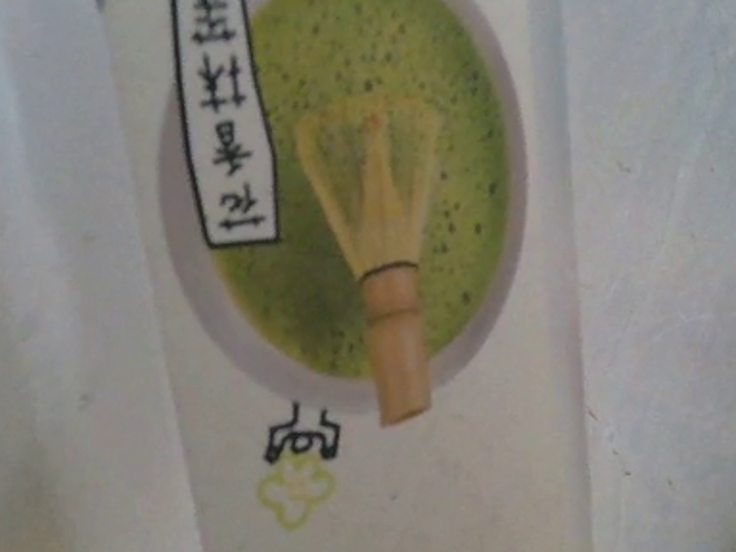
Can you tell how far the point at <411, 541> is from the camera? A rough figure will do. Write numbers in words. Sixty-three millimetres.
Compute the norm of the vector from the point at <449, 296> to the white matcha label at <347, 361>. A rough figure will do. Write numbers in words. Eleven millimetres.
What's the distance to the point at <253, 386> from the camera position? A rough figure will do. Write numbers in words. Fifty-eight millimetres.
